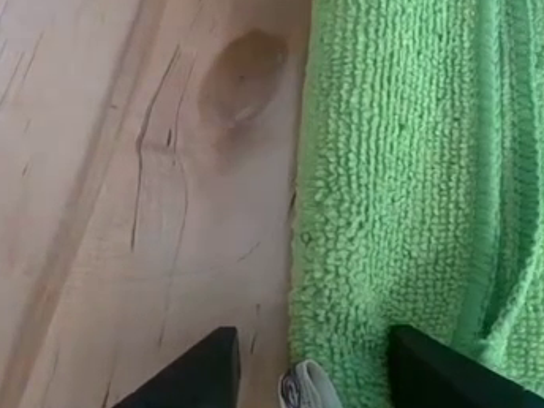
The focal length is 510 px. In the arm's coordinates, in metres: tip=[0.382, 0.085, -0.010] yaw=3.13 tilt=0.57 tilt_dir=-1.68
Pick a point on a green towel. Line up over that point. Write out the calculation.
Green towel: at (533, 177)
Spot straight below the gripper: (318, 348)
Error right in the picture ≈ 0.049 m
Error up in the picture ≈ 0.038 m
Picture right, in the arm's axes = (cos(yaw), sin(yaw)) = (cos(3.13), sin(3.13)) = (-1.000, 0.012)
Picture up, in the arm's axes = (-sin(yaw), cos(yaw)) = (-0.012, -1.000)
Move = error right × picture right + error up × picture up = 0.049 × (-1.000, 0.012) + 0.038 × (-0.012, -1.000) = (-0.049, -0.037) m
Target = tip + move = (0.382, 0.085) + (-0.049, -0.037) = (0.333, 0.048) m
Distance to move = √((-0.049)² + (-0.037)²) = 0.061 m
Lined up before the move (within 0.02 m)? 0.061 ≥ 0.02, so no
